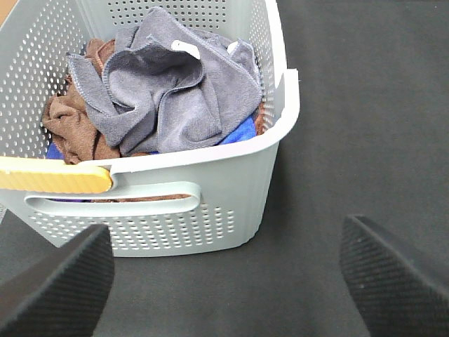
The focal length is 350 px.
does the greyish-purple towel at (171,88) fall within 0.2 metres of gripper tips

no

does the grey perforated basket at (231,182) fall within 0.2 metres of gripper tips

yes

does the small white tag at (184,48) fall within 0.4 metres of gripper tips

yes

